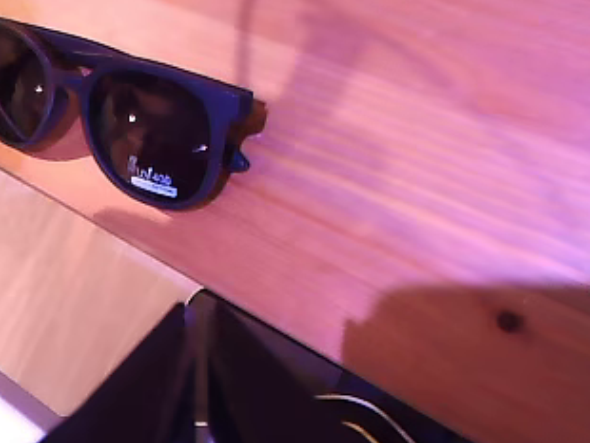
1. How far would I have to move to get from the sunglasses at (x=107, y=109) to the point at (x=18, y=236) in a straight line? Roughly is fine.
0.07 m.
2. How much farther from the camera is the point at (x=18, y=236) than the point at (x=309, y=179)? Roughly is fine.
0.04 m.
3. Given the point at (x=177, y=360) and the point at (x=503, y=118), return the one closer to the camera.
The point at (x=177, y=360).
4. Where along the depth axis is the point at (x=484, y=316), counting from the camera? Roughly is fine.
0.26 m.
